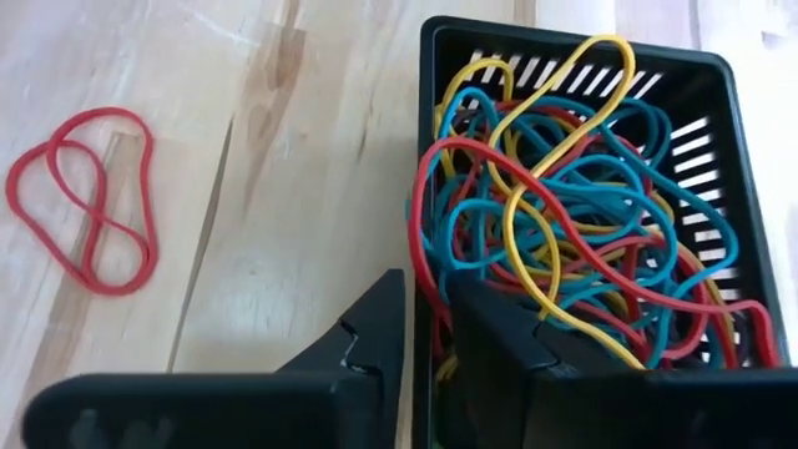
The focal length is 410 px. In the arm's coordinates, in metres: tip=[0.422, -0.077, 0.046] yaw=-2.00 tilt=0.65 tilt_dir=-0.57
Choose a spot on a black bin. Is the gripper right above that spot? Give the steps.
Black bin: pixel (682, 81)
Where the gripper would land: (436, 291)
Offset right in the image ≈ 0.095 m
Offset up in the image ≈ 0.078 m
Image right, in the arm's axes = (cos(yaw), sin(yaw)) = (cos(-2.00), sin(-2.00)) = (-0.416, -0.909)
Image up, in the arm's axes = (-sin(yaw), cos(yaw)) = (0.909, -0.416)
Move = offset right × image right + offset up × image up = 0.095 × (-0.416, -0.909) + 0.078 × (0.909, -0.416) = (0.031, -0.119) m
Goal = tip + move = (0.422, -0.077) + (0.031, -0.119) = (0.453, -0.196) m
Length of the move = √(0.031² + (-0.119)²) = 0.123 m
Lined up (within 0.02 m)? 0.123 ≥ 0.02, so no
